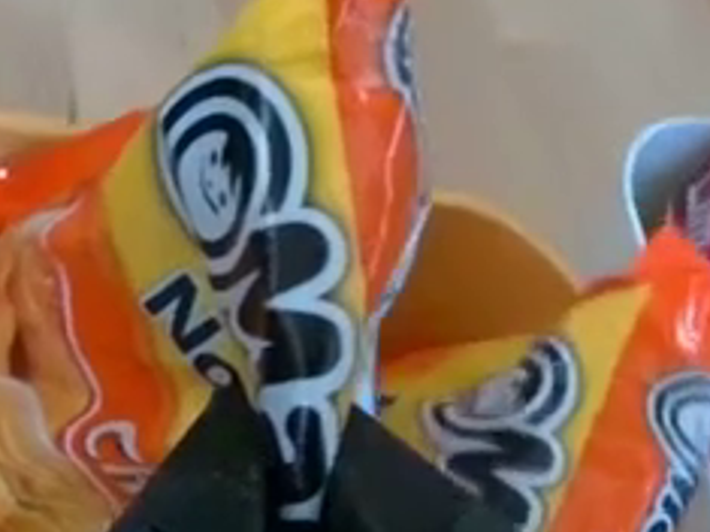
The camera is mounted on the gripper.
Check whether the orange noodle packet located at (237, 219) lies at a greater depth than the spot at pixel (457, 161).
Options: Yes | No
Answer: No
how far away is the spot at pixel (581, 228) from the camera in this shot
Options: 633 millimetres | 1306 millimetres | 2698 millimetres | 306 millimetres
Answer: 306 millimetres
Estimate the distance that separates the orange noodle packet located at (237, 219) and the spot at pixel (581, 228).
Options: 123 millimetres | 706 millimetres | 394 millimetres | 220 millimetres
Answer: 220 millimetres
what's the real distance the spot at pixel (370, 482) to the spot at pixel (185, 143)
Options: 67 millimetres | 43 millimetres | 27 millimetres
Answer: 43 millimetres
distance from camera to the spot at pixel (149, 448)?
Options: 71 millimetres | 117 millimetres
Answer: 117 millimetres
